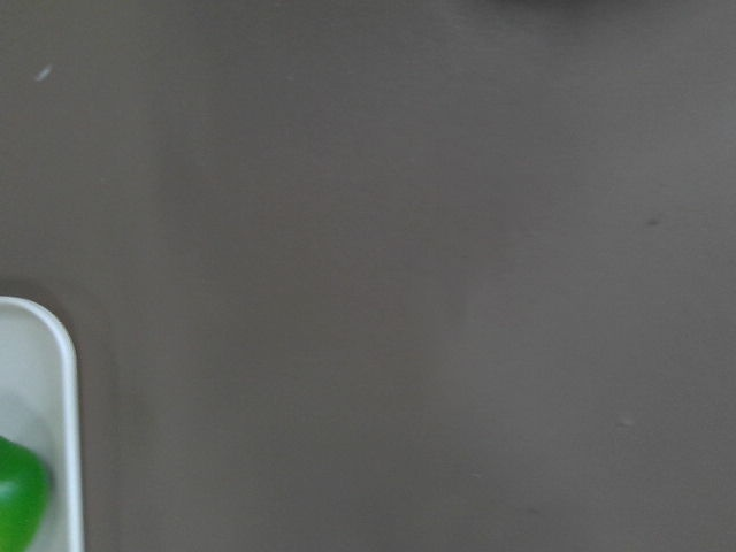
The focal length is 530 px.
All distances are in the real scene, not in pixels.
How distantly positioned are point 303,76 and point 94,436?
0.700 feet

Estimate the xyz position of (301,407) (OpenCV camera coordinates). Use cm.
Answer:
(-3.4, 6.7, 26.6)

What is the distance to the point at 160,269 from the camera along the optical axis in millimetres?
268

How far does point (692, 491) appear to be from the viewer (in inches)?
9.83

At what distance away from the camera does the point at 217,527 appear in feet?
0.906

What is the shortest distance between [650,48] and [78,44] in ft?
0.886

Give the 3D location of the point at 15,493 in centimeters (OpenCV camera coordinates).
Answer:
(-16.9, 10.5, 25.2)

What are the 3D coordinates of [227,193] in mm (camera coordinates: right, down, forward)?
(-70, -40, 261)

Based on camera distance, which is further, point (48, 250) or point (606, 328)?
point (48, 250)

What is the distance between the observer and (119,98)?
10.33 inches

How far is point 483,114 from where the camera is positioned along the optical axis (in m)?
0.245

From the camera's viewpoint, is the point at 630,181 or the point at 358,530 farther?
the point at 358,530

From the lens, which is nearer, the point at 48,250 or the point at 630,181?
the point at 630,181

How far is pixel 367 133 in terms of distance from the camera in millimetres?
251

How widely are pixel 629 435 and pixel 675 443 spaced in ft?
0.069

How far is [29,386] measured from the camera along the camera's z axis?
0.905 ft

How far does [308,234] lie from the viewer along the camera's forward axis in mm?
258

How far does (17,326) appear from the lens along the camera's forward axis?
0.274 m

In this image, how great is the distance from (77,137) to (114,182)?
0.029m

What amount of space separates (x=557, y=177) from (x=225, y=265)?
164 mm

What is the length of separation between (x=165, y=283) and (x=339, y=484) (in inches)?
5.28
